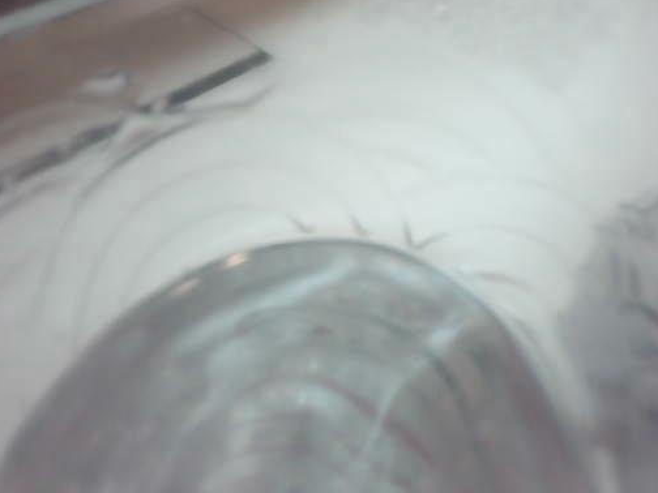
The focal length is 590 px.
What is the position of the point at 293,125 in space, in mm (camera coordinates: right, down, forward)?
(-22, -74, 363)

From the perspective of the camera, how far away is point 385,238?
30.0cm

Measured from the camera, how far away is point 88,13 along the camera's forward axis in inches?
17.36

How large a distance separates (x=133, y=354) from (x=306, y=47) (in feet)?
0.869

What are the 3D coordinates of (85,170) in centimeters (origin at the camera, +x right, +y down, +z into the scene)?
(-13.1, -4.1, 32.7)

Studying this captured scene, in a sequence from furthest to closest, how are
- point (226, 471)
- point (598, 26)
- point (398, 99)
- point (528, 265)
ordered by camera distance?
1. point (598, 26)
2. point (398, 99)
3. point (528, 265)
4. point (226, 471)

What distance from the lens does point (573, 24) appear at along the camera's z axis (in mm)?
470

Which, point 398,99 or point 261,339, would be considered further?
point 398,99

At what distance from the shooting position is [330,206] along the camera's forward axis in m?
0.315

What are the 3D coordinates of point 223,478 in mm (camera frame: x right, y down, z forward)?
(-38, 84, 218)

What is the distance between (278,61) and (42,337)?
0.242m

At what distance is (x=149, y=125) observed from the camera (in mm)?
356

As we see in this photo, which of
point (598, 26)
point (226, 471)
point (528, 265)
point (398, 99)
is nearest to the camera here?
point (226, 471)

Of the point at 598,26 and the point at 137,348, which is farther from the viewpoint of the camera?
the point at 598,26

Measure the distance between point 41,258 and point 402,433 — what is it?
18.4cm

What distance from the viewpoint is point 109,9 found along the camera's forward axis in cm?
44.8

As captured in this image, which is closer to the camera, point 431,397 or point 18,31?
point 431,397

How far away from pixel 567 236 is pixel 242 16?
29.4 centimetres

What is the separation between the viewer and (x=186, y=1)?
18.23 inches

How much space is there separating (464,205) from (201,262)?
14.2cm

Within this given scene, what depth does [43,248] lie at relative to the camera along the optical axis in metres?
0.289

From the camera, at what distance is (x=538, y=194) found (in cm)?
32.8

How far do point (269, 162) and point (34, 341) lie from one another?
0.491 feet
